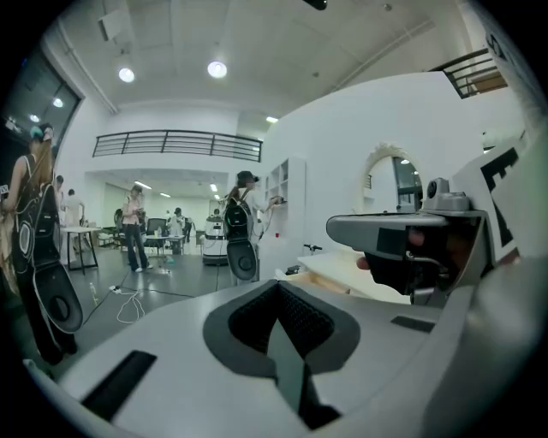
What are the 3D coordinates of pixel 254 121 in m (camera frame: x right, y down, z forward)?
(-0.717, -3.344, 3.910)

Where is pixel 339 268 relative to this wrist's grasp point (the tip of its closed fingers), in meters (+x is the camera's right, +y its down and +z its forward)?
(0.394, 0.268, 0.621)

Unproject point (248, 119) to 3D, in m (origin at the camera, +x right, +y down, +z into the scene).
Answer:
(-0.919, -3.405, 3.824)

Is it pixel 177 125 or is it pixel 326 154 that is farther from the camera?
pixel 177 125

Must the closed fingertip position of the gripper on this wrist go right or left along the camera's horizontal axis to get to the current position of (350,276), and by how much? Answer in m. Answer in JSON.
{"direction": "right", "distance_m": 0.395}

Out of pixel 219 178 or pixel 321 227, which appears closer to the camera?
pixel 321 227

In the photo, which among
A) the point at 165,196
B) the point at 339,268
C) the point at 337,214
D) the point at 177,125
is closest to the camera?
the point at 339,268

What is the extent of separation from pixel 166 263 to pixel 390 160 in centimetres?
385.4

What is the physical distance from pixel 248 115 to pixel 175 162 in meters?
2.932

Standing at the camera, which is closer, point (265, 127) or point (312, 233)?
point (312, 233)

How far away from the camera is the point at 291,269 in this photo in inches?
46.98

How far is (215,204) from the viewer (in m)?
4.359

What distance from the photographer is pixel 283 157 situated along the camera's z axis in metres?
2.320

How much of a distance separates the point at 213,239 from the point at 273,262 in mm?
1670

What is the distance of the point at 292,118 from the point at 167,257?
417.6cm

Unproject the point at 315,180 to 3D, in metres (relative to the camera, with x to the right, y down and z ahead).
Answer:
(0.477, -0.428, 1.464)

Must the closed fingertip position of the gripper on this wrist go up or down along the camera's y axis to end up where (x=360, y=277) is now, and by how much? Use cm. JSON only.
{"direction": "down", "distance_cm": 26.8}

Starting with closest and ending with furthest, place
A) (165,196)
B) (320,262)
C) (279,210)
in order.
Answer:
(320,262) < (279,210) < (165,196)

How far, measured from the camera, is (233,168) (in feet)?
11.413

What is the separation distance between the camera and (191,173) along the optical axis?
3300 mm

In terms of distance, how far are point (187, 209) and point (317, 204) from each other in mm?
4382

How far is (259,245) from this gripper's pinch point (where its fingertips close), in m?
1.408

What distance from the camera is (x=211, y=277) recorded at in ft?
6.487

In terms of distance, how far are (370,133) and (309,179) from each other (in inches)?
34.29

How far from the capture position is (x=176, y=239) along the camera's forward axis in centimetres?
299.2

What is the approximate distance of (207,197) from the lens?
4303mm

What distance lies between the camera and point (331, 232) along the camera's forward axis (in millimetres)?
131
